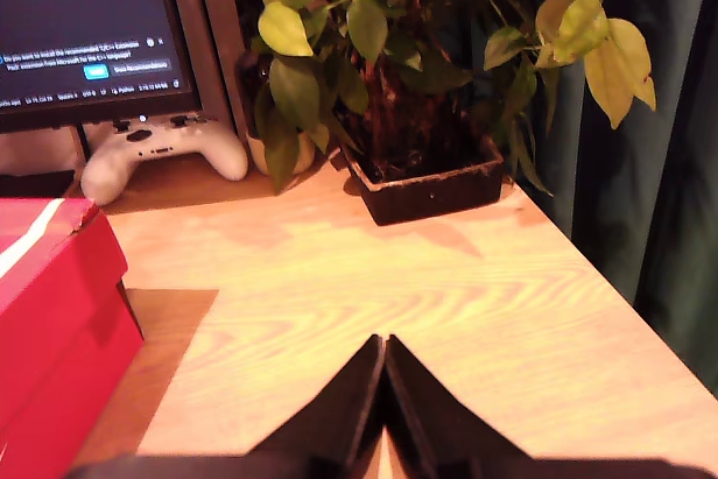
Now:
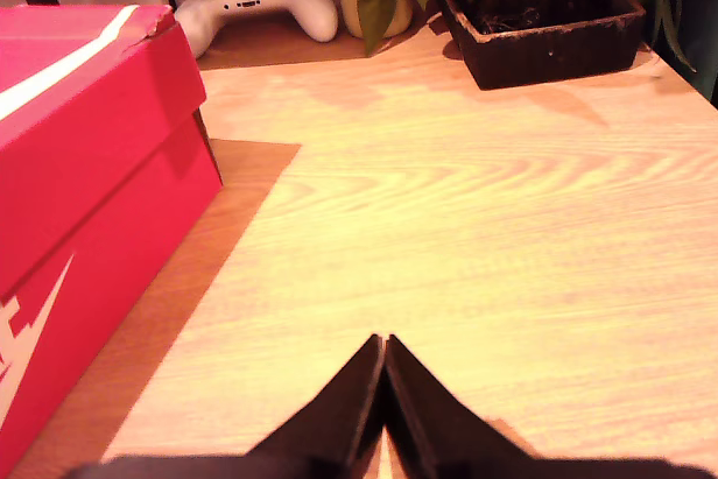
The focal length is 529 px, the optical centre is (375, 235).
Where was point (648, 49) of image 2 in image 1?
[511, 181]
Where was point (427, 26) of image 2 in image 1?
[328, 162]
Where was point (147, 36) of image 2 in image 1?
[73, 231]
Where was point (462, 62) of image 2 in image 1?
[360, 198]
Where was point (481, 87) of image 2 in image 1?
[378, 223]
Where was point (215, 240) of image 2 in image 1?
[138, 400]
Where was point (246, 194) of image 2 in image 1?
[167, 346]
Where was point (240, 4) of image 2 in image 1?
[154, 150]
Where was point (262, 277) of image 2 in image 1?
[187, 436]
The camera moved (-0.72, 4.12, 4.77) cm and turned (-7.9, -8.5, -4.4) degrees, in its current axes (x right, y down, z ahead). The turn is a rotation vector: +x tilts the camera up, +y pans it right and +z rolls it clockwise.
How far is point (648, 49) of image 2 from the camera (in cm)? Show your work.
Same point in image 1: (511, 181)
Lens distortion: small
With the camera's turn undone = (511, 181) rotated by (7.9, 8.5, 4.4) degrees = (610, 116)
Parallax in y = 116 - 49 = 67 px
Pixels from centre = 116 - 235 = -119 px
Depth = (focal length * move down - pixels from centre * move ahead) / parallax = (529 * 4.12 - (-119) * 4.77) / 67 = (2179.48 - (-567.63)) / 67 = 2747.11 / 67 = 41.0 cm
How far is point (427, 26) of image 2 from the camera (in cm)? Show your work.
Same point in image 1: (328, 162)
Lens distortion: small
With the camera's turn undone = (328, 162) rotated by (7.9, 8.5, 4.4) degrees = (415, 85)
Parallax in y = 85 - 26 = 59 px
Pixels from centre = 85 - 235 = -150 px
Depth = (focal length * move down - pixels from centre * move ahead) / parallax = (529 * 4.12 - (-150) * 4.77) / 59 = (2179.48 - (-715.5)) / 59 = 2894.98 / 59 = 49.1 cm
